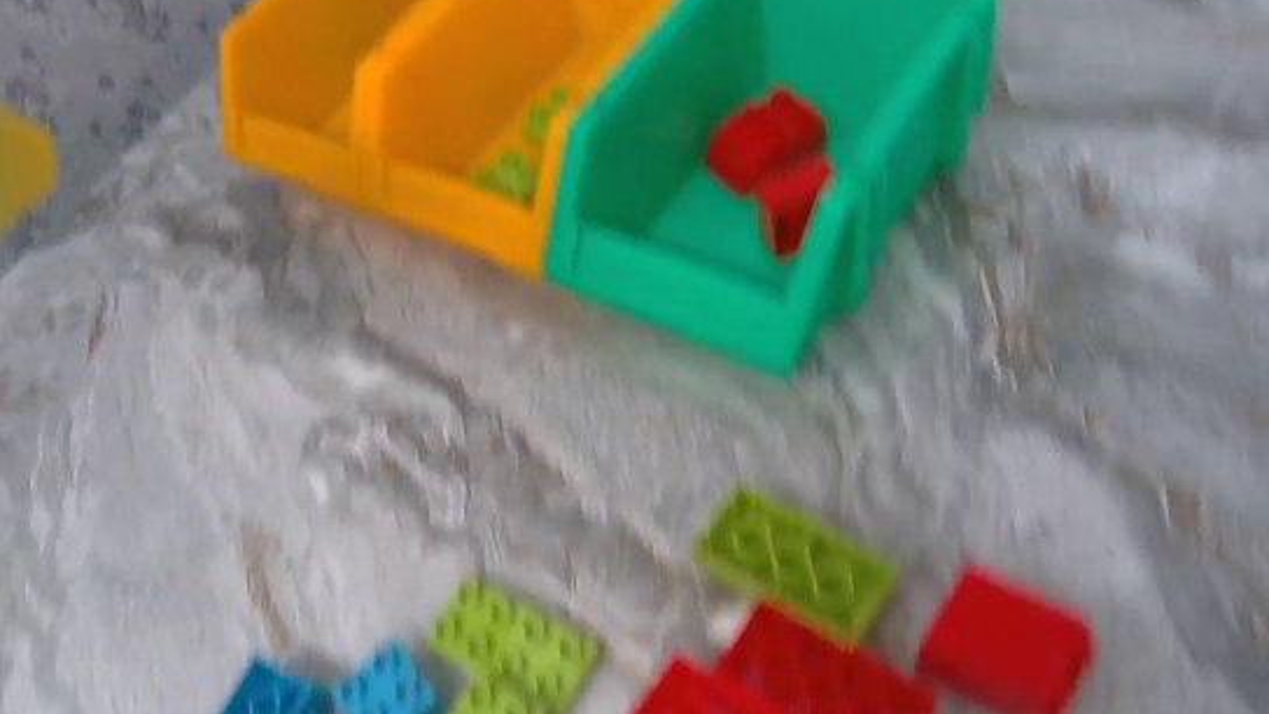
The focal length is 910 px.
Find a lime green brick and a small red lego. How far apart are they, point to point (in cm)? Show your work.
Lime green brick: at (763, 549), depth: about 31.8 cm
Small red lego: at (773, 129), depth: about 41.1 cm
Difference across the image: about 18.7 cm
Depth difference = 41.1 - 31.8 = 9.3 cm
Total distance = sqrt(difference across the image^2 + depth difference^2) = sqrt(18.7^2 + 9.3^2) = 20.9 cm
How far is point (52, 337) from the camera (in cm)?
53.8
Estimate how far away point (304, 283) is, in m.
0.493
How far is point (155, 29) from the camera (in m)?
0.661
